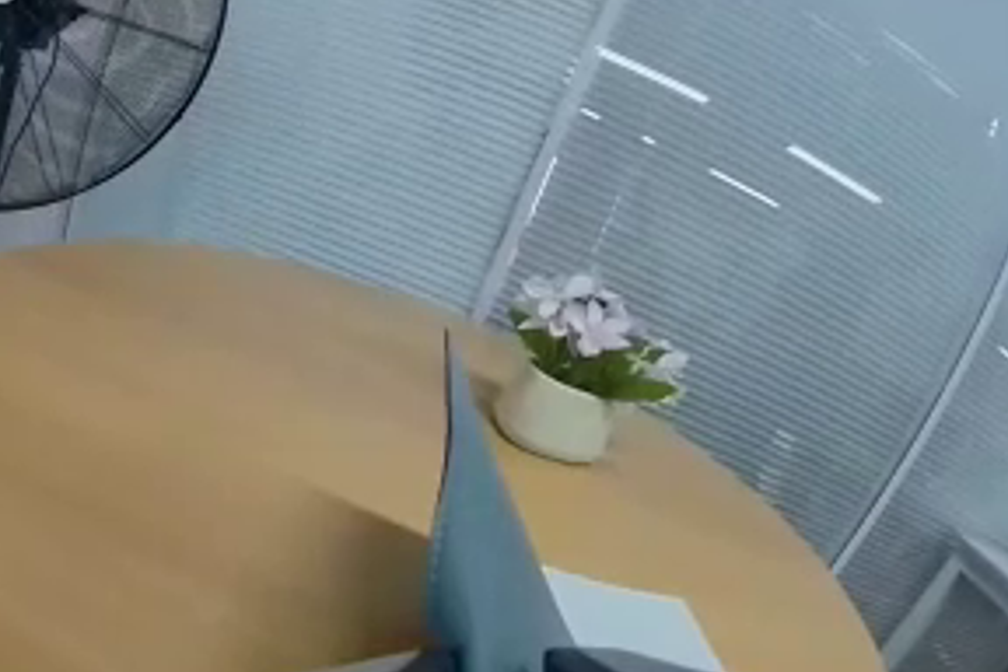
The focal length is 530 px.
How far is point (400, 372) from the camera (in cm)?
58.7
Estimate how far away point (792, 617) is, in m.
0.420
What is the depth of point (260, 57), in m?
0.966
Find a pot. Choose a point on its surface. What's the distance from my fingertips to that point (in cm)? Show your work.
Where the fingertips would meet: at (531, 637), depth ≈ 11.0 cm
Pot: at (568, 407), depth ≈ 52.4 cm
Ahead = object depth − fingertip depth = 52.4 − 11.0 = 41.4 cm
Right of the fingertips ≈ 6.6 cm
Down from the fingertips ≈ -4.0 cm
Straight-line distance = √(ahead² + right² + down²) = √(41.4² + 6.6² + (-4.0)²) = 42.1 cm
